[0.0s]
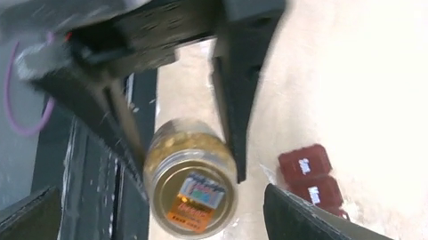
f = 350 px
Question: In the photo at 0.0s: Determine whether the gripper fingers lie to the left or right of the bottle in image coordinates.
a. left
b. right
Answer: a. left

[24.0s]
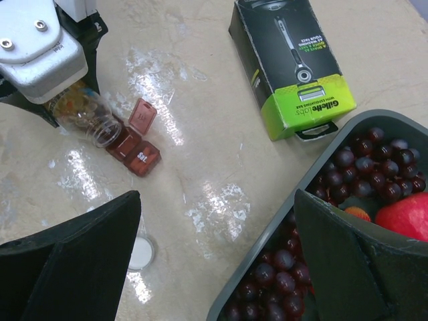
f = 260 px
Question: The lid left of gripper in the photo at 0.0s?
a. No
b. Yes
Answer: a. No

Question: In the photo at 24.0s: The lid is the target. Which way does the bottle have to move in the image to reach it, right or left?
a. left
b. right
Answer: b. right

